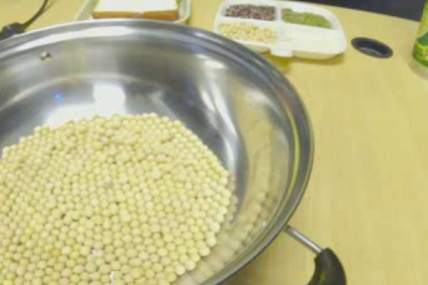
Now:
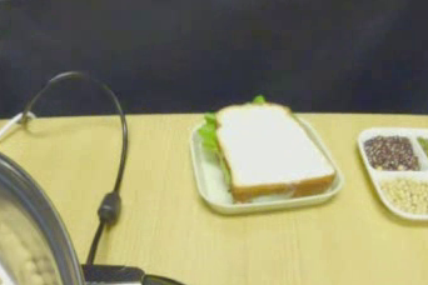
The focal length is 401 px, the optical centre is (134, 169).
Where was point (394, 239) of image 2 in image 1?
hidden
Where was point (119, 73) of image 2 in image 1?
out of view
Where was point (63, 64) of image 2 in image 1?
out of view
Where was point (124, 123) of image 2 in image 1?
out of view
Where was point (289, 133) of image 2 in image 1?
out of view
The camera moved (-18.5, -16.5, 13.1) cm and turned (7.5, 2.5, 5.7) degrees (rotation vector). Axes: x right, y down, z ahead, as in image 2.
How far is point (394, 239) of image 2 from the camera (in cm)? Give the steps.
Match in image 1: hidden, so can't triangulate
Depth by eye ≈ 31.4 cm
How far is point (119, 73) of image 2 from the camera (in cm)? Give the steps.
Match in image 1: out of view, so can't triangulate
Depth by eye ≈ 62.5 cm
